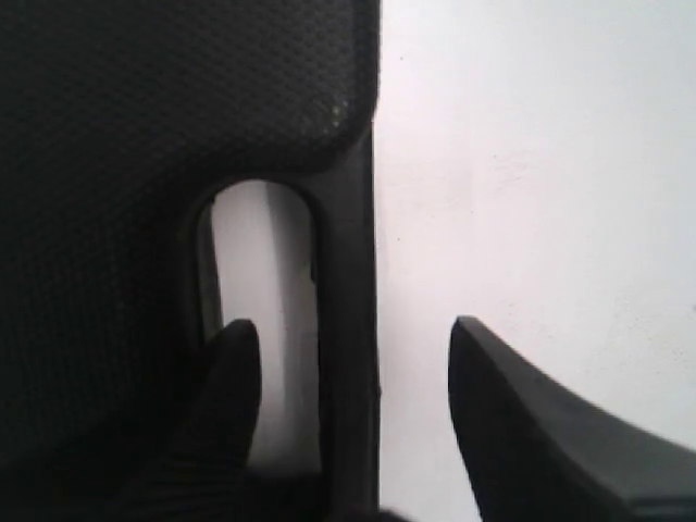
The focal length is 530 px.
Query: Which lies at the greater depth: the spot at pixel [188, 188] or the spot at pixel [509, 197]?
Result: It would be the spot at pixel [509, 197].
Query: camera to the spot at pixel [126, 425] distance pls
(in cm)
Result: 7.5 cm or so.
Query: Depth to the spot at pixel [574, 30], please. (in cm)
Result: Maybe 15.5 cm.
Query: Estimate the distance from the camera to the spot at pixel [468, 255]. (in cm)
Result: The spot at pixel [468, 255] sits about 16.8 cm away.
Query: Looking at this photo, what's the depth of the spot at pixel [645, 96], in cm?
Result: Maybe 16.4 cm.
Query: What is the depth value of the spot at pixel [527, 230], in cm?
Result: Roughly 17.0 cm.
Query: How far is the spot at pixel [188, 188] to the spot at pixel [468, 255], in cm?
Result: About 9.9 cm.
